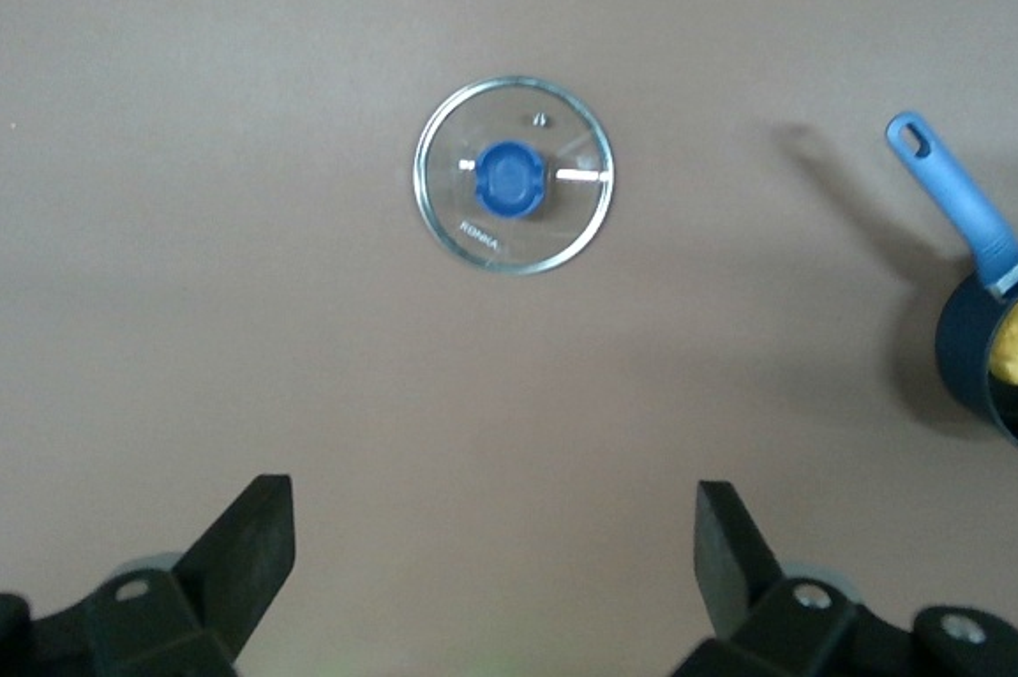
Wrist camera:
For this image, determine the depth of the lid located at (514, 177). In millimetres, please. 546
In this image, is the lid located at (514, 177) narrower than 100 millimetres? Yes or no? no
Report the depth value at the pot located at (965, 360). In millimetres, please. 558
